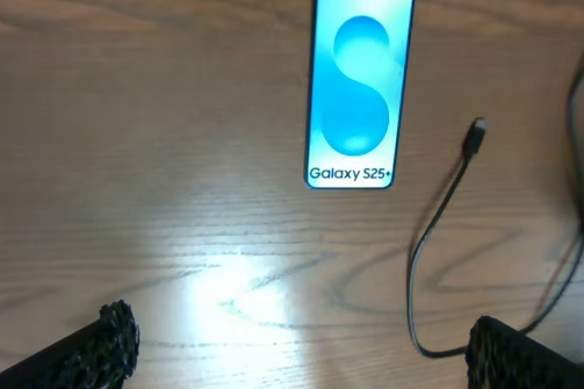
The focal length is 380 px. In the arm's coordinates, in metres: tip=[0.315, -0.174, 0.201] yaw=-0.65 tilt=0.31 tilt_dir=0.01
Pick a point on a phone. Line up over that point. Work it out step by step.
Phone: pixel (362, 23)
Going straight down, the gripper lands at: (233, 177)
Error right in the picture: about 0.095 m
Error up in the picture: about 0.114 m
Picture right, in the arm's axes = (cos(yaw), sin(yaw)) = (cos(-0.65), sin(-0.65)) = (0.796, -0.605)
Picture up, in the arm's axes = (-sin(yaw), cos(yaw)) = (0.605, 0.796)
Move = error right * picture right + error up * picture up = 0.095 * (0.796, -0.605) + 0.114 * (0.605, 0.796) = (0.145, 0.033) m
Target = tip + move = (0.315, -0.174) + (0.145, 0.033) = (0.460, -0.141) m
Distance to move = sqrt(0.145^2 + 0.033^2) = 0.149 m
Already lined up (within 0.02 m)? 0.149 >= 0.02, so no
